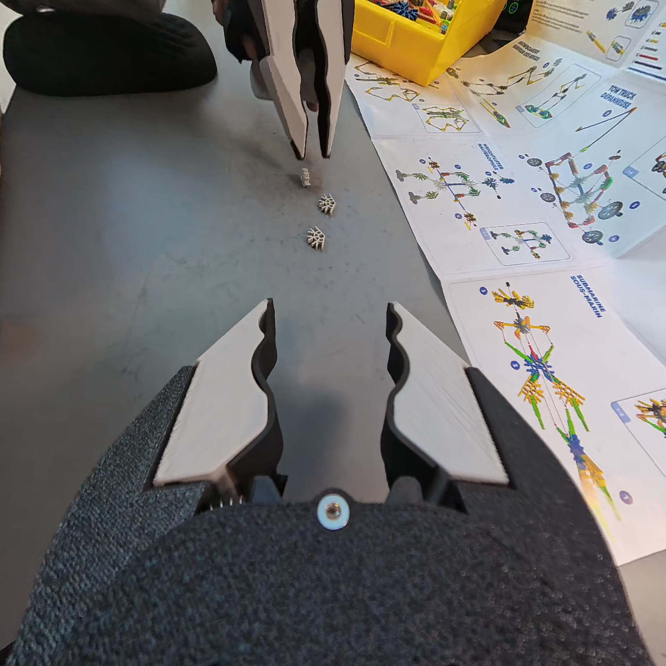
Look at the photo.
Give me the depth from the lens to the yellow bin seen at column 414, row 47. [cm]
32.1 cm
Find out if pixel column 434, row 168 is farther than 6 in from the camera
yes
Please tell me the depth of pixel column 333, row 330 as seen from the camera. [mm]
193 mm
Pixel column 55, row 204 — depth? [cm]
20.8 cm
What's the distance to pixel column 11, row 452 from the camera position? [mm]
140 mm
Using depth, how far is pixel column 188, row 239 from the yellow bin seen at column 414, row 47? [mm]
347 mm
